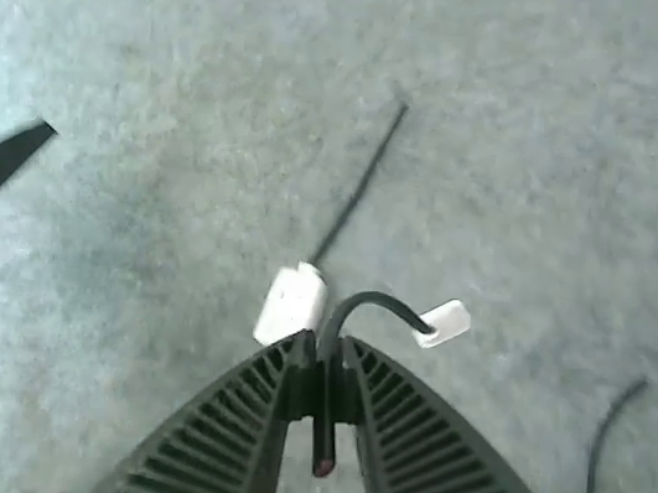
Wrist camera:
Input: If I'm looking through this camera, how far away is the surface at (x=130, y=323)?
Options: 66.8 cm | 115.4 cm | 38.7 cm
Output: 38.7 cm
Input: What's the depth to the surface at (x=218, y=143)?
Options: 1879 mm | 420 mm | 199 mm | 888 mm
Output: 420 mm
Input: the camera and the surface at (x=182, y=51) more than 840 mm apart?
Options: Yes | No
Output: No
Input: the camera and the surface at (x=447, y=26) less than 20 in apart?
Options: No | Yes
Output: Yes
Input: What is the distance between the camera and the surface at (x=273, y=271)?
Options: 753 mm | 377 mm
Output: 377 mm
